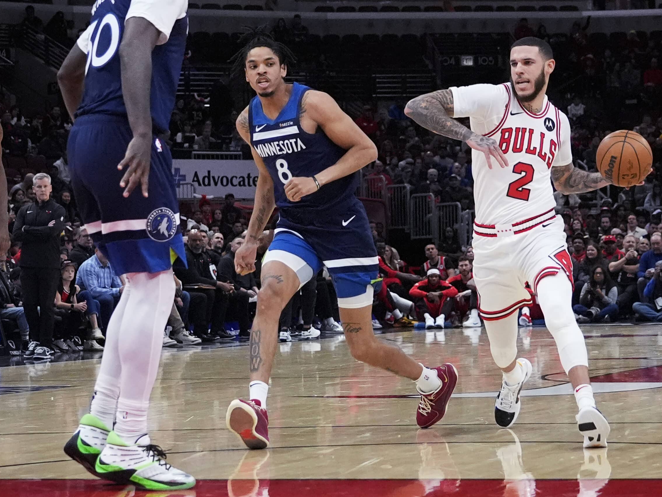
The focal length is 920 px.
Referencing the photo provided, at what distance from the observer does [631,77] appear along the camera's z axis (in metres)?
28.4

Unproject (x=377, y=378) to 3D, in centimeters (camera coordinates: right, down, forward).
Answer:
(39, 109, 778)

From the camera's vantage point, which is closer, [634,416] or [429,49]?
[634,416]

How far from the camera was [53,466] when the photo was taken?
3.95 meters

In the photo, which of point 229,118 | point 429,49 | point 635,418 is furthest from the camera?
point 429,49

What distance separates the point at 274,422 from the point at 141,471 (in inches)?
73.1

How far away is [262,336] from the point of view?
191 inches

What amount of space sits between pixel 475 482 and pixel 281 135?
2.37 m

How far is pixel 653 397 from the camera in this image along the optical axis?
18.7 feet

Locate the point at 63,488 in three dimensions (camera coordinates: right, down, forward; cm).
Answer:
(-101, 91, 348)

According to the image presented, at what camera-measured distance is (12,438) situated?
479 centimetres

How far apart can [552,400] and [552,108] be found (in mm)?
1868

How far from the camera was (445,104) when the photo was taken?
16.6 feet

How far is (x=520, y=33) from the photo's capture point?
1145 inches

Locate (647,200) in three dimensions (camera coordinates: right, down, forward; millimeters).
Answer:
(7362, -1108, 21422)

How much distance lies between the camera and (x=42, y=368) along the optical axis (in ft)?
31.4

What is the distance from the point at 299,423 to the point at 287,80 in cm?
2031

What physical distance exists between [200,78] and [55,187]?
33.7ft

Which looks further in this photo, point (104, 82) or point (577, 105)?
point (577, 105)

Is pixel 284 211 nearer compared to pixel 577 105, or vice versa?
pixel 284 211

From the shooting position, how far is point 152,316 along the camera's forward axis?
11.7 feet

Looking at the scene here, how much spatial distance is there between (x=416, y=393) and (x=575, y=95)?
77.1ft

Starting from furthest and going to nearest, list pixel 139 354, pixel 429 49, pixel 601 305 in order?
pixel 429 49
pixel 601 305
pixel 139 354
